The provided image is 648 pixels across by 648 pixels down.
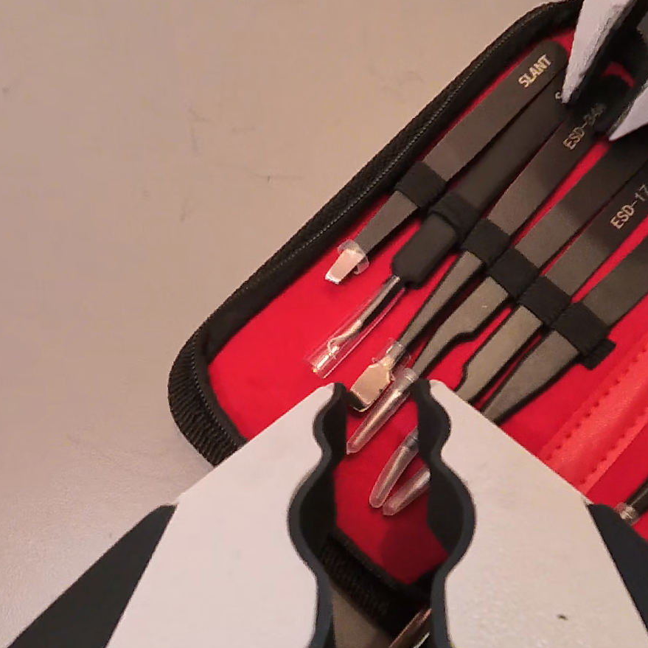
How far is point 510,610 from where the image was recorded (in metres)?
0.068

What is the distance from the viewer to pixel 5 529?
0.152 meters

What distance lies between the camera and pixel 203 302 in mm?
171

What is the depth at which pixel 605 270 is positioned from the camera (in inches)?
6.40

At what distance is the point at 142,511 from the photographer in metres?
0.151

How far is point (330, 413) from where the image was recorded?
0.120 meters

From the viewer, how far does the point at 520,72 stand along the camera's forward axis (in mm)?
178

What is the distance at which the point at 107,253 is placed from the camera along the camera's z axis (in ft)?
0.583
